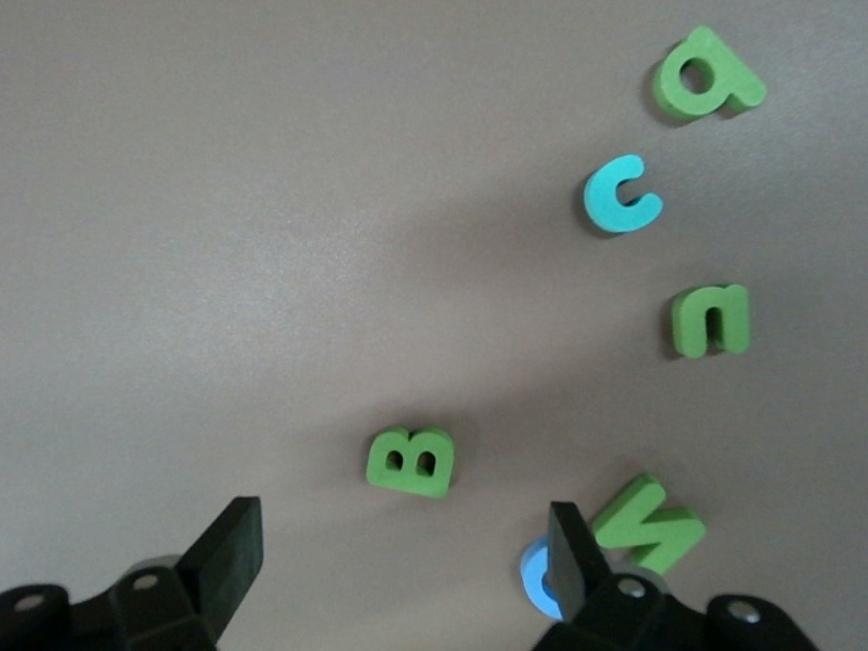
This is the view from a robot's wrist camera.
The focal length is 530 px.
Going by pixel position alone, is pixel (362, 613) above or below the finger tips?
below
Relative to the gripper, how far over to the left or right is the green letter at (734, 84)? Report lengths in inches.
right: 4.2 in
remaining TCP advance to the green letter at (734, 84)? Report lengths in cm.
~1.9 cm
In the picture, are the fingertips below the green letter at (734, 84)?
yes
